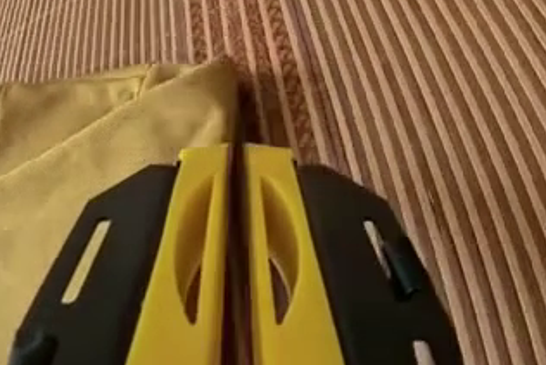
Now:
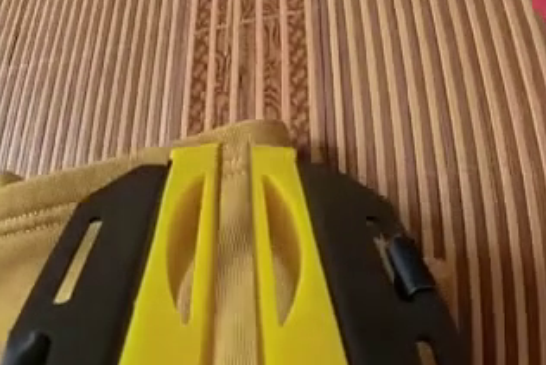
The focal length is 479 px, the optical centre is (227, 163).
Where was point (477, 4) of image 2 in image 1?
out of view
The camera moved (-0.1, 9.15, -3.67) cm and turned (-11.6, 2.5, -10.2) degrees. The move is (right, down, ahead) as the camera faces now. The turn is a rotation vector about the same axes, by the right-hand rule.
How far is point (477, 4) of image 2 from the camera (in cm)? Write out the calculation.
In image 1: out of view, so can't triangulate
Estimated depth ≈ 20.7 cm
